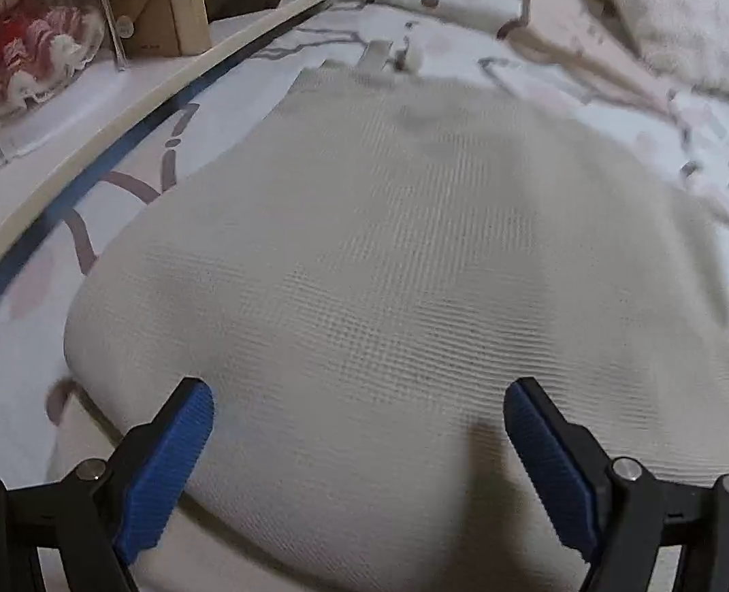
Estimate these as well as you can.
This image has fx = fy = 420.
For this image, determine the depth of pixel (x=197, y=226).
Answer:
154 mm from the camera.
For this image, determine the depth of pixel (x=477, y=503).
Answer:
101 mm from the camera.
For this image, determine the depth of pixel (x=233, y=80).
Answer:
332 mm from the camera.
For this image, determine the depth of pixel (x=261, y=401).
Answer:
117 mm from the camera.
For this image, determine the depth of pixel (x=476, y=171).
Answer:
173 mm from the camera.
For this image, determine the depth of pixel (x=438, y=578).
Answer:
95 mm from the camera.
